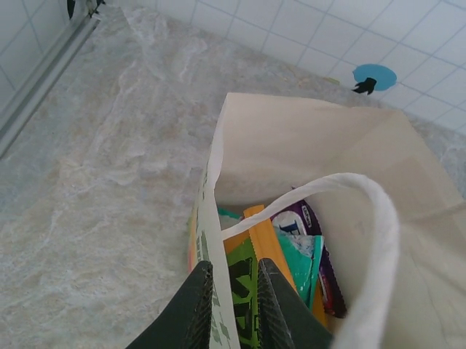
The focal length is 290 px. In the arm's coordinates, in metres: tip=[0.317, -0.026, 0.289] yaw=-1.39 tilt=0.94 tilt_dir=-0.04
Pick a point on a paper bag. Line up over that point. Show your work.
Paper bag: at (275, 143)
Where the gripper would land: (170, 298)
Gap right in the picture ≈ 0.054 m
Gap up in the picture ≈ 0.103 m
Picture right, in the arm's axes = (cos(yaw), sin(yaw)) = (cos(-1.39), sin(-1.39)) = (0.180, -0.984)
Picture up, in the arm's axes = (-sin(yaw), cos(yaw)) = (0.984, 0.180)
Move = gap right × picture right + gap up × picture up = 0.054 × (0.180, -0.984) + 0.103 × (0.984, 0.180) = (0.111, -0.035) m
Goal = tip + move = (0.317, -0.026) + (0.111, -0.035) = (0.428, -0.061) m
Distance to move = √(0.111² + (-0.035)²) = 0.116 m
Lined up already (within 0.02 m)? 0.116 ≥ 0.02, so no
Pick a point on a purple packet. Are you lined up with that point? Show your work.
Purple packet: at (296, 219)
Where the gripper would land: (170, 298)
Gap right in the picture ≈ 0.116 m
Gap up in the picture ≈ 0.073 m
Picture right, in the arm's axes = (cos(yaw), sin(yaw)) = (cos(-1.39), sin(-1.39)) = (0.180, -0.984)
Picture up, in the arm's axes = (-sin(yaw), cos(yaw)) = (0.984, 0.180)
Move = gap right × picture right + gap up × picture up = 0.116 × (0.180, -0.984) + 0.073 × (0.984, 0.180) = (0.093, -0.101) m
Goal = tip + move = (0.317, -0.026) + (0.093, -0.101) = (0.410, -0.127) m
Distance to move = √(0.093² + (-0.101)²) = 0.137 m
Lined up (within 0.02 m)? 0.137 ≥ 0.02, so no
